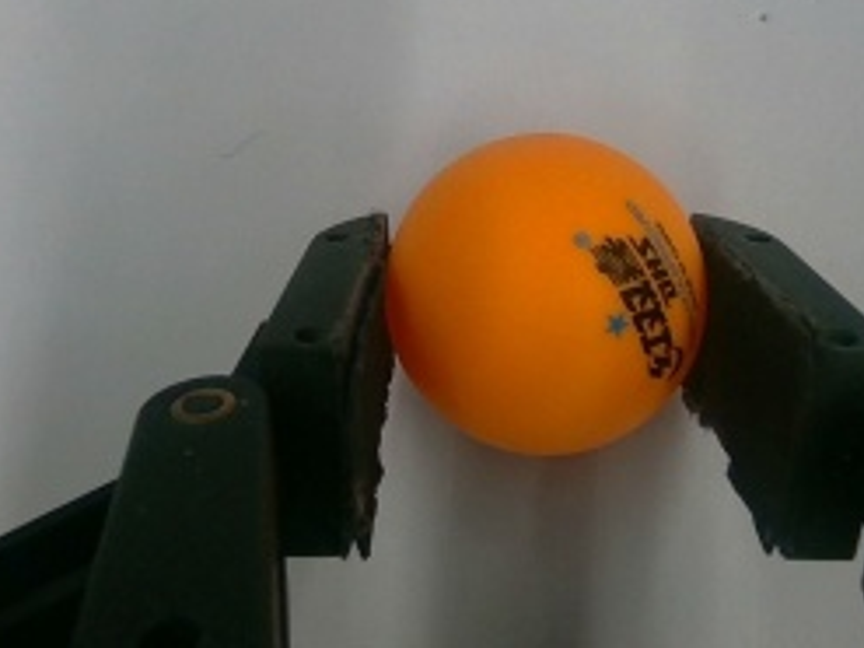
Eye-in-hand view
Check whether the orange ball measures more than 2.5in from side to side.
No.
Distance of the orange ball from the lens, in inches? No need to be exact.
Maybe 3in.
